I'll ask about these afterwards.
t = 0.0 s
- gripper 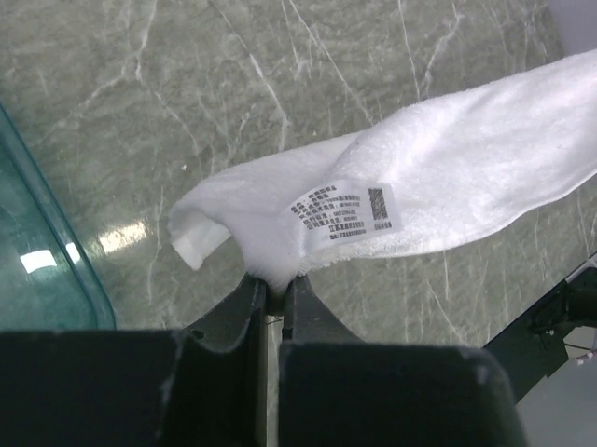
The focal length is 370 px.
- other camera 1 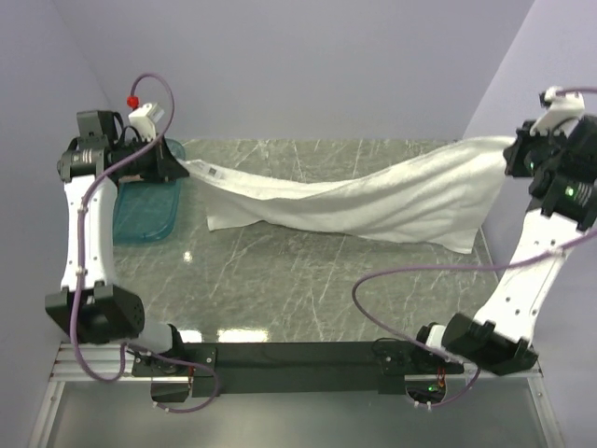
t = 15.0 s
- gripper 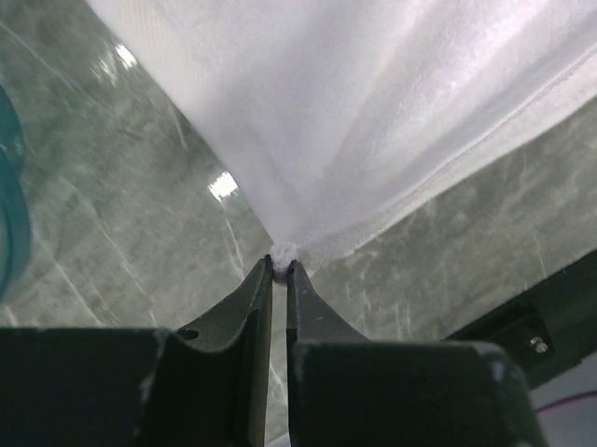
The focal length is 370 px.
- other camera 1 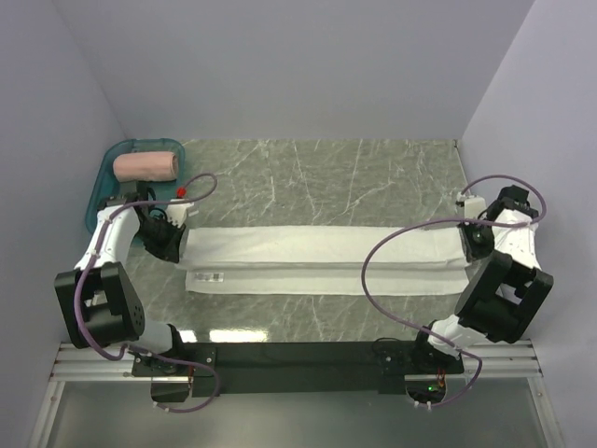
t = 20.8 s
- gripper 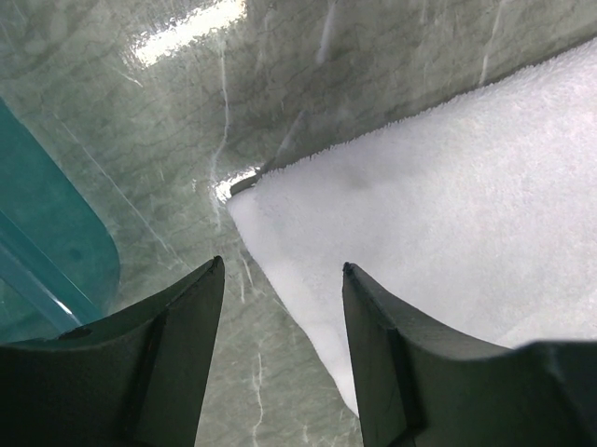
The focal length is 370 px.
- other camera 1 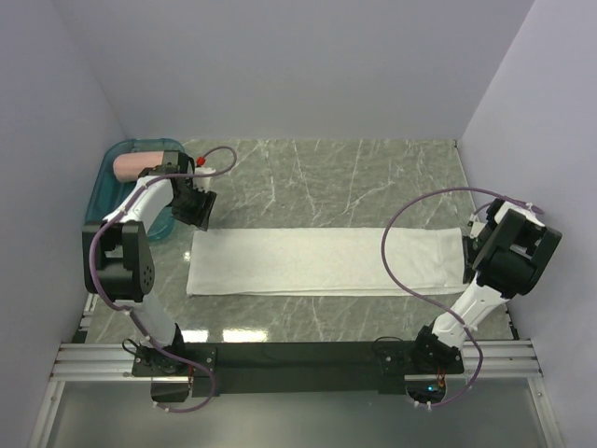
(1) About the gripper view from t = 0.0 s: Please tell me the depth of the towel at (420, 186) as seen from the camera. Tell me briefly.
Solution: 7.3 in, roughly.
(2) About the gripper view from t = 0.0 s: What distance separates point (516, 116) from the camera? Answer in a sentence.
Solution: I'd say 7.7 in.
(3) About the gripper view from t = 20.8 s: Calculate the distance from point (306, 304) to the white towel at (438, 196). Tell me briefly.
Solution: Approximately 4.0 in.
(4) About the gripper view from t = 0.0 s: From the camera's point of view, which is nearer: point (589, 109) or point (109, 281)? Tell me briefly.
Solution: Point (589, 109), I think.
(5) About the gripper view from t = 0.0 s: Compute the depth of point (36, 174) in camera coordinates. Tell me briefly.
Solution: Somewhere near 12.0 in.
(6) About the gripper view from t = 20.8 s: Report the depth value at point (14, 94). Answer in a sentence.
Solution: The camera is 6.6 in from point (14, 94).
